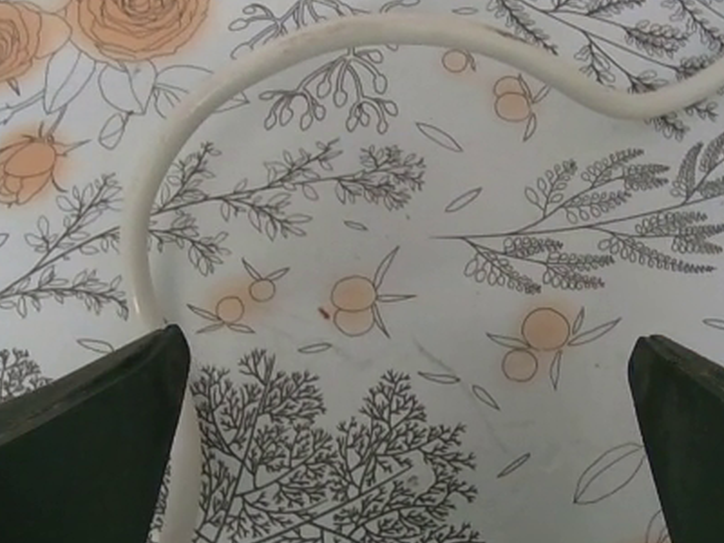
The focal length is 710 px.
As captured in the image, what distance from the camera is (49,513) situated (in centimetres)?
9.9

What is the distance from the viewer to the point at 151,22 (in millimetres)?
199

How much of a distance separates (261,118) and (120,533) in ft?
0.358

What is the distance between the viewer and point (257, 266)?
0.591 feet

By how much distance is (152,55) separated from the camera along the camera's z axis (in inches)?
7.75

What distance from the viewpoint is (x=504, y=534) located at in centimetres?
16.1

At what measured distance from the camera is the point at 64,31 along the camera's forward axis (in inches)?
7.88

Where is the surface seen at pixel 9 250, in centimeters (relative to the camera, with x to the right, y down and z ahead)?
(-8.8, -0.5, 18.5)

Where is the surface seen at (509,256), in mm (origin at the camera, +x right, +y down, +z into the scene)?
(37, -4, 177)

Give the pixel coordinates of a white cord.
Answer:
[140, 243]

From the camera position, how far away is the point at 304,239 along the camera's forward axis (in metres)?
0.181

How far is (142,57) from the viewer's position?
19.7cm

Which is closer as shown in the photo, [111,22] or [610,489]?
[610,489]

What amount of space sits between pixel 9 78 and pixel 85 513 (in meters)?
0.135

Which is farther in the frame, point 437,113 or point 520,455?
point 437,113

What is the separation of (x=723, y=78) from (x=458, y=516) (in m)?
0.135

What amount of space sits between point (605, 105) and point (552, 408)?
82 millimetres
